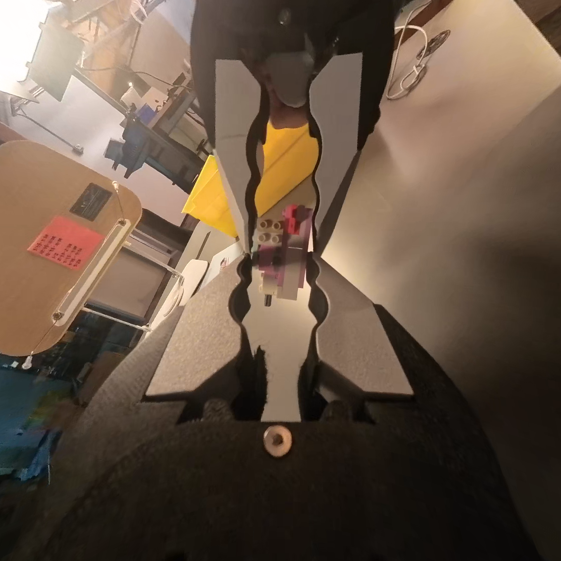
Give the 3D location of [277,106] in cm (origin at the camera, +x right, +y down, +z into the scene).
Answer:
(-0.2, -12.3, 16.7)

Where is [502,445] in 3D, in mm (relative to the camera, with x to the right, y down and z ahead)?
(94, 70, 100)

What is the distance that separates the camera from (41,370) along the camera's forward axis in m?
3.454

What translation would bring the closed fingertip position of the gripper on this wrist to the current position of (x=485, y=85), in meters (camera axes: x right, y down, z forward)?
(0.172, -0.149, 0.046)

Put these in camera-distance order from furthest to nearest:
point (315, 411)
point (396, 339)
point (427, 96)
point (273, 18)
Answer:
point (427, 96) > point (315, 411) > point (273, 18) > point (396, 339)

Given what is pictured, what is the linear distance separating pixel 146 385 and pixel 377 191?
242mm

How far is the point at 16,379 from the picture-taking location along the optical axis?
137.91 inches

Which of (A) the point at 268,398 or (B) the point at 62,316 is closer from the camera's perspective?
(A) the point at 268,398

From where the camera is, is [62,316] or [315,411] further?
[62,316]

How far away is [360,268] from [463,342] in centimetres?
9.1

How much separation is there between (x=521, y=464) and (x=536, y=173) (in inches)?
6.07

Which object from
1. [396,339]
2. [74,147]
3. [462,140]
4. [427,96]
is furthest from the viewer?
[74,147]

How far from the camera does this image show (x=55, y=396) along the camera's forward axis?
366.8 centimetres

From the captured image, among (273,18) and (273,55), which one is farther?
(273,55)

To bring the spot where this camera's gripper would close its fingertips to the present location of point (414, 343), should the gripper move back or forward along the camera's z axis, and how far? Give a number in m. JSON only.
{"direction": "back", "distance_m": 0.075}

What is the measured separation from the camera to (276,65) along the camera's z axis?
0.132 m

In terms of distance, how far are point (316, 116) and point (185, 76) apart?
3030mm

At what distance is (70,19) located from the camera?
3.111 metres

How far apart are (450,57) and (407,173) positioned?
0.158 meters

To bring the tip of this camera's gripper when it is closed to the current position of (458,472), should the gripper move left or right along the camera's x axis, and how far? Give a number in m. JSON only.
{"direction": "right", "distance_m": 0.037}

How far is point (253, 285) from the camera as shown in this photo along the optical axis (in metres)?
0.317

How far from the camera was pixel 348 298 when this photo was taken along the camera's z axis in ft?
0.322

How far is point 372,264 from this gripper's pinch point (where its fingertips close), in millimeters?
86

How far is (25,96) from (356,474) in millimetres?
1011

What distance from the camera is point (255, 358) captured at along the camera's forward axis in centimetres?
24.1

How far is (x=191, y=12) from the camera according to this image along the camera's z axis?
448.4cm

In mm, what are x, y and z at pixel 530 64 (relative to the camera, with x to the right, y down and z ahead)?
(187, -162, 177)
